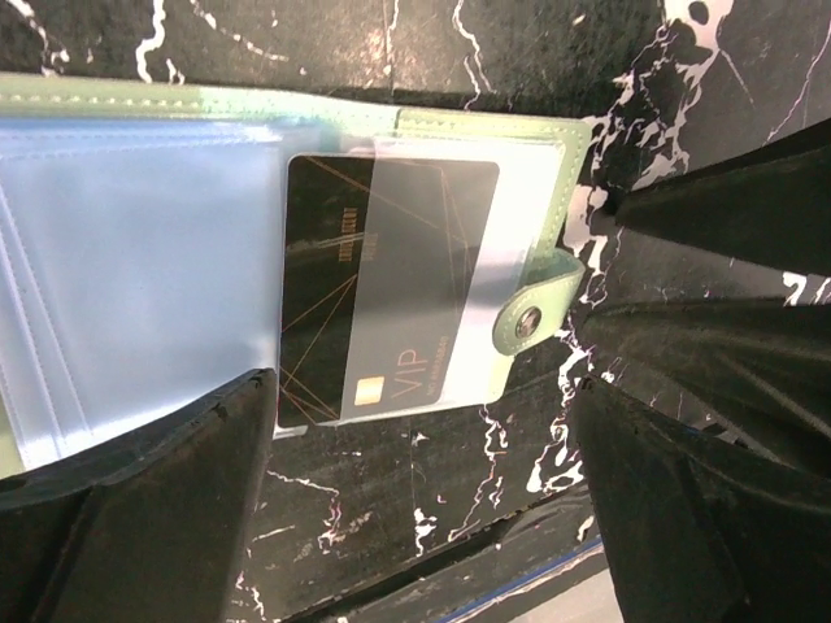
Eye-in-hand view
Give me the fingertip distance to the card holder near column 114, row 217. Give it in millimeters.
approx 82 millimetres
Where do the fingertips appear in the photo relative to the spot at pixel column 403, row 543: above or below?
In the photo, the fingertips are above the spot at pixel column 403, row 543.
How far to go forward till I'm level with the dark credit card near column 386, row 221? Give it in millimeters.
Close to 32 millimetres.
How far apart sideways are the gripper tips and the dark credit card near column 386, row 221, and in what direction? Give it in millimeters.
Estimate: 9 millimetres to the left.
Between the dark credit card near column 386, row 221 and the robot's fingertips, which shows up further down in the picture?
In the picture, the robot's fingertips appear further down.
